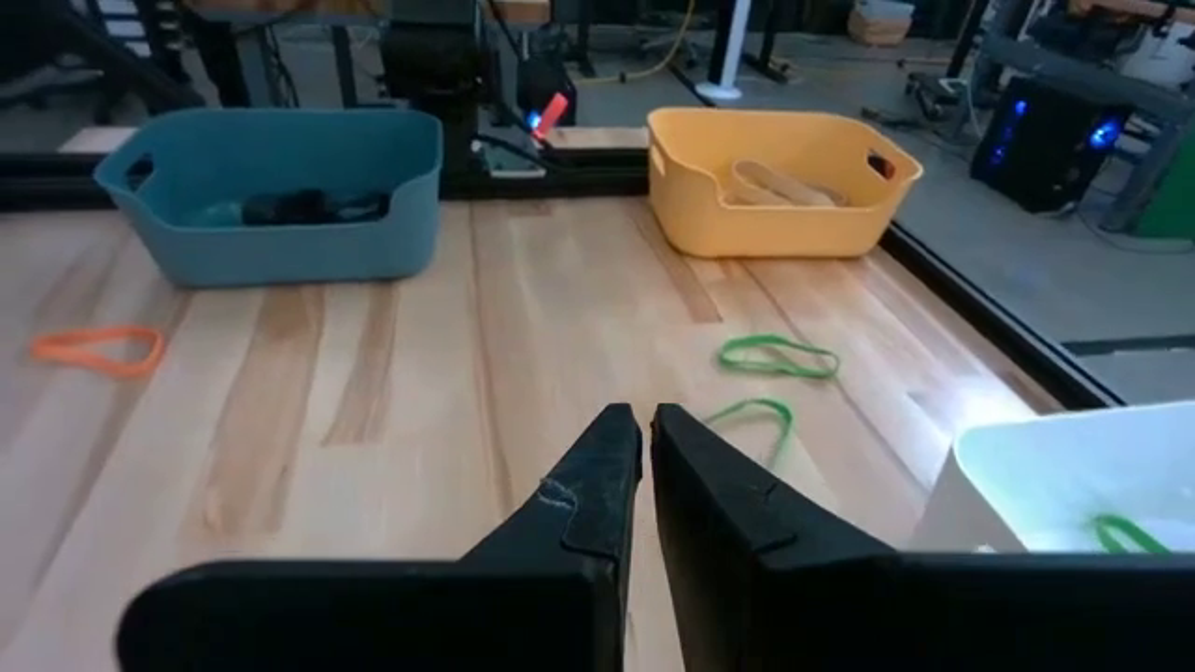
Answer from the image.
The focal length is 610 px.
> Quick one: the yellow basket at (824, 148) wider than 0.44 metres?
no
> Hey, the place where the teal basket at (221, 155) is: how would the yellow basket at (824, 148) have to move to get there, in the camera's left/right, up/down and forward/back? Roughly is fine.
left by 0.50 metres, then down by 0.03 metres, then back by 0.10 metres
